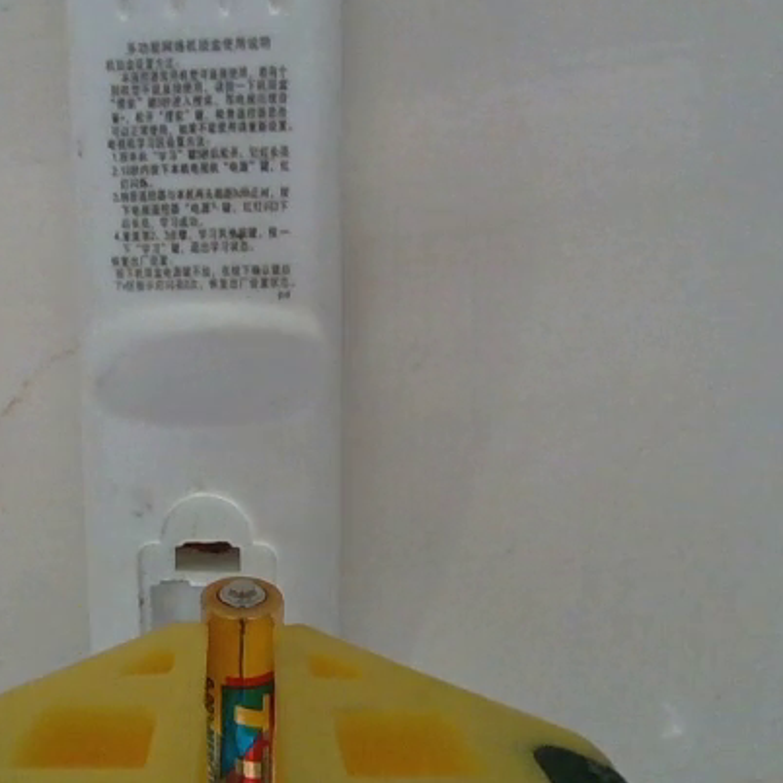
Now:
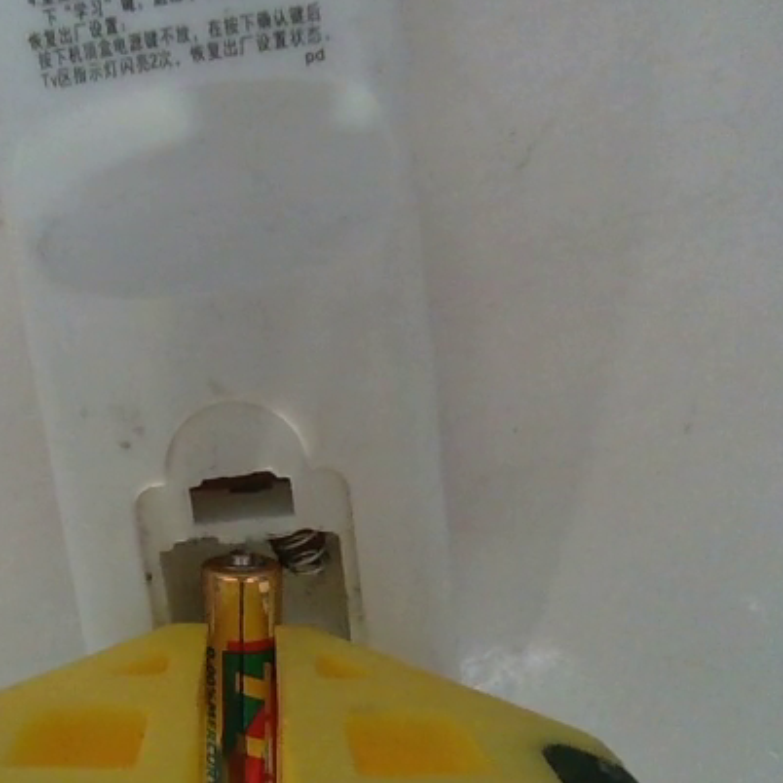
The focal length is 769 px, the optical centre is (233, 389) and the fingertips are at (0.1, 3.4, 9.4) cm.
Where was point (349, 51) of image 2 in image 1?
[305, 294]
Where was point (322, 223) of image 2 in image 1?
[278, 392]
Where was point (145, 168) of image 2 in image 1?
[172, 346]
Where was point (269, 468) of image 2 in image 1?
[228, 540]
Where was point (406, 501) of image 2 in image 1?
[312, 573]
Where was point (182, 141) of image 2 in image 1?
[197, 332]
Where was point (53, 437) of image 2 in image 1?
[90, 503]
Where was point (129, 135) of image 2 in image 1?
[165, 325]
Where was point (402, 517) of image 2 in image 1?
[309, 582]
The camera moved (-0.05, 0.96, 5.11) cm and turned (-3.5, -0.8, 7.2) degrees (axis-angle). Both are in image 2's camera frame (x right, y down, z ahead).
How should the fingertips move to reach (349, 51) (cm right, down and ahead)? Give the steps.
Match in image 1: (305, 294)
Lens distortion: small
Corrected for the turn = (305, 294) rotated by (3.5, 0.8, -7.2) degrees = (301, 237)
Parallax in y = 237 - 51 = 186 px
Pixels from centre = 237 - 389 = -152 px
Depth = (focal length × move down - pixels from centre × move ahead) / parallax = (769 × 0.96 - (-152) × 5.11) / 186 = (738.24 - (-776.72)) / 186 = 1514.96 / 186 = 8.1 cm
Right of the camera = (x - centre x) × depth / focal length = (349 - 233) × 8.1 / 769 = 1.2 cm
Down from the camera = (y - centre y) × depth / focal length = (51 - 389) × 8.1 / 769 = -3.6 cm
From the fingertips = (right, down, depth) - fingertips = (1.2, -3.6, 8.1) - (0.1, 3.4, 9.4) = (1.1, -7.0, -1.3) cm
Between the fingers? no
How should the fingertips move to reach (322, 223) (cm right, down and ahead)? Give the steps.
Match in image 1: (278, 392)
Lens distortion: small
Corrected for the turn = (278, 392) rotated by (3.5, 0.8, -7.2) degrees = (286, 339)
Parallax in y = 339 - 223 = 116 px
Pixels from centre = 339 - 389 = -50 px
Depth = (focal length × move down - pixels from centre × move ahead) / parallax = (769 × 0.96 - (-50) × 5.11) / 116 = (738.24 - (-255.5)) / 116 = 993.74 / 116 = 8.6 cm
Right of the camera = (x - centre x) × depth / focal length = (322 - 233) × 8.6 / 769 = 1.0 cm
Down from the camera = (y - centre y) × depth / focal length = (223 - 389) × 8.6 / 769 = -1.9 cm
From the fingertips = (right, down, depth) - fingertips = (1.0, -1.9, 8.6) - (0.1, 3.4, 9.4) = (0.9, -5.3, -0.8) cm
Between the fingers? no
